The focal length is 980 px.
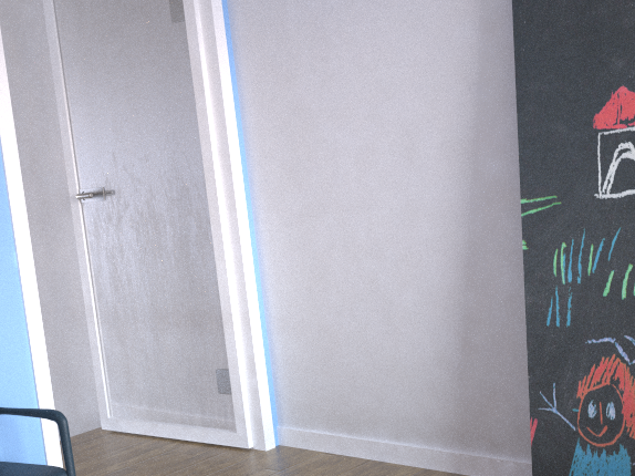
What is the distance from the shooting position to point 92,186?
170 inches

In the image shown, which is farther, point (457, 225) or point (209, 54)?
point (209, 54)

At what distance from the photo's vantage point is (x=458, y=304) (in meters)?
3.30

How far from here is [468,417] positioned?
3334 millimetres

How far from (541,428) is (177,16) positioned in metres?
2.11

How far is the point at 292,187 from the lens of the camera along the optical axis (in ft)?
12.3

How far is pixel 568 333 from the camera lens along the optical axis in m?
2.84

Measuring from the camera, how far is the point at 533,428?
9.61ft

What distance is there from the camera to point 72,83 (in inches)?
170

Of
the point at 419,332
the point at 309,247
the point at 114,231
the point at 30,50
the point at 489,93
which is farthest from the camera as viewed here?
the point at 30,50

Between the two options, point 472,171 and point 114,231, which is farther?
point 114,231

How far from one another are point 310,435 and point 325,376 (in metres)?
0.27

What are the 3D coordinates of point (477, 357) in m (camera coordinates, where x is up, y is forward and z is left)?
(-0.40, 3.28, -0.53)

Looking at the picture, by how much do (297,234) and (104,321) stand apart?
1.17 metres

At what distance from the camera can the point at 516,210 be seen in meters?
3.11

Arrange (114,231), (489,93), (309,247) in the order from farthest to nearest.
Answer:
(114,231), (309,247), (489,93)

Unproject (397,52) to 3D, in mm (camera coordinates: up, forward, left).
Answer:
(624, 3329, -270)

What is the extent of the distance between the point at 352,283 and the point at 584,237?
40.6 inches

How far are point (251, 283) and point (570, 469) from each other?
1.50 meters

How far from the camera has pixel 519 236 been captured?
311cm

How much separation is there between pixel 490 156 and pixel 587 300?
595mm

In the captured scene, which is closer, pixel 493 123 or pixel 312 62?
pixel 493 123

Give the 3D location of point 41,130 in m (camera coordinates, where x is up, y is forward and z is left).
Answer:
(0.53, 4.82, 1.37)
